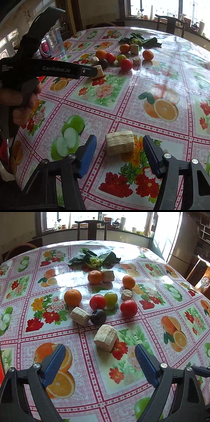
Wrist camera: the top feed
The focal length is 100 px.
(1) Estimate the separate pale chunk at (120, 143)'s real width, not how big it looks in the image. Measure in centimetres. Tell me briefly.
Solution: About 3.3cm, judging by the image.
